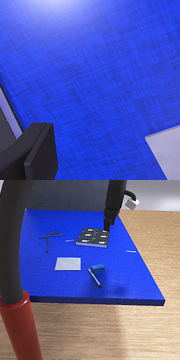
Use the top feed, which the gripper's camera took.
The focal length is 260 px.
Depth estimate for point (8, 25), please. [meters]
0.27 m.
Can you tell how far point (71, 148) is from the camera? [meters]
0.33 m.
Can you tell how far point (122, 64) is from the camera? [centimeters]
26 cm.
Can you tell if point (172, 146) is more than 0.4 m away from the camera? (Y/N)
N.
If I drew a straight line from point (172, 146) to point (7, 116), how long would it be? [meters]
0.19 m.
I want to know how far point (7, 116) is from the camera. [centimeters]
31 cm.
